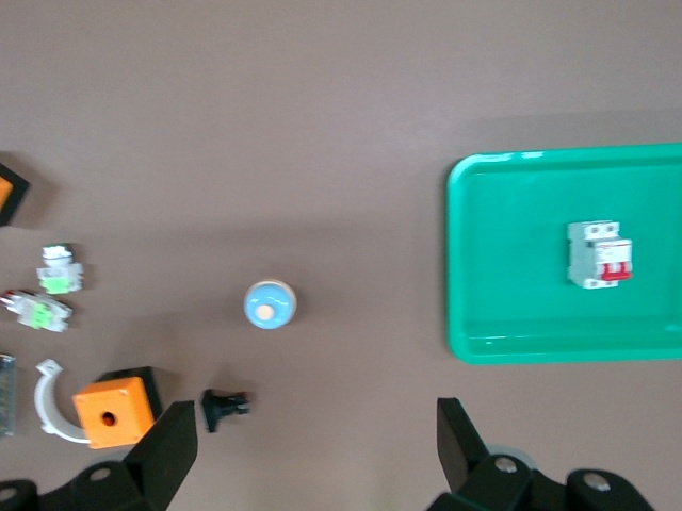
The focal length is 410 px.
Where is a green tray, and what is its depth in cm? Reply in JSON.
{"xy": [517, 311], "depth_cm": 54.0}
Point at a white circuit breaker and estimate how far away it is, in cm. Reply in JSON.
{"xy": [600, 254], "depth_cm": 45.5}
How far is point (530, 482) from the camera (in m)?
0.099
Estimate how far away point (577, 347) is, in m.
0.532
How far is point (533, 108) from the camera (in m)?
0.489
